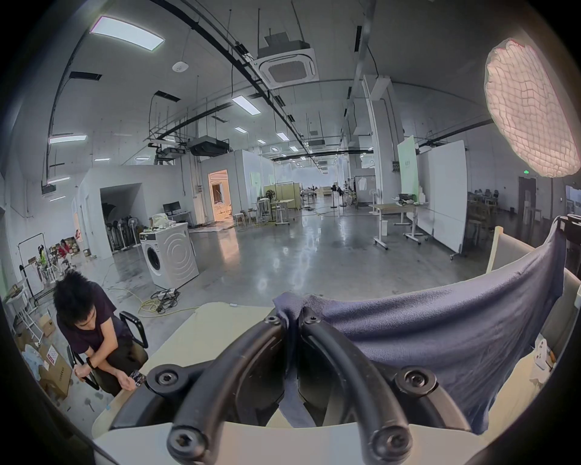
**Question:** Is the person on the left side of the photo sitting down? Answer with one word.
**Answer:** Yes

**Question:** What's the spatial distance between the surface at <238, 141> and the washing machine at <170, 258>, in metres? Format: JSON
**Answer:** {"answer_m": 6.53}

**Question:** From this vantage point, how far off is the surface at <151, 298>, in metres? Format: JSON
**Answer:** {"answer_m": 1.74}

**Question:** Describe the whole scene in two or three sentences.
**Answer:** Dark robot arms hold up a grayish-purple cloth over a pale table in a large, open indoor space with a shiny gray floor. A dark-haired person in a dark top is at the left, and a white front-loading washing machine stands on the floor behind them. Farther back are white boards, desks and equipment under a high ceiling with bright lights.

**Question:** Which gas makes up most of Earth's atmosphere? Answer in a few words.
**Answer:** Nitrogen gas

**Question:** Where along the depth axis is the washing machine at <170, 258>, counting from the camera, in metres? Format: JSON
**Answer:** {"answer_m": 1.91}

